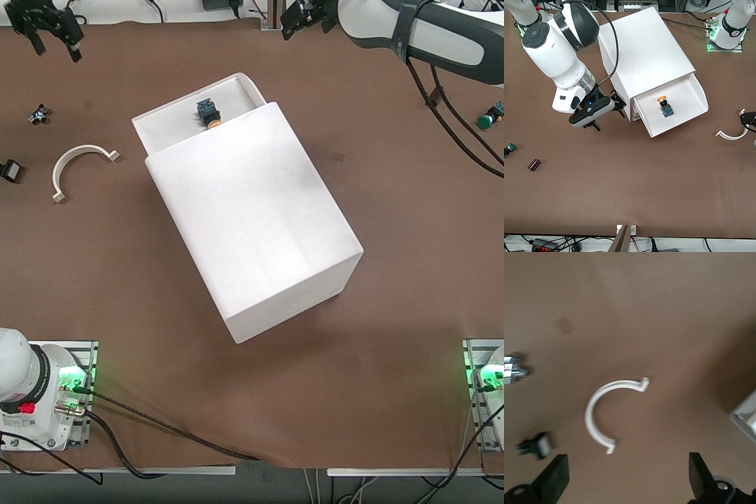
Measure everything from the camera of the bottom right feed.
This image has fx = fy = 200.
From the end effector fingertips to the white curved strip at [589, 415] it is 29.6 centimeters.
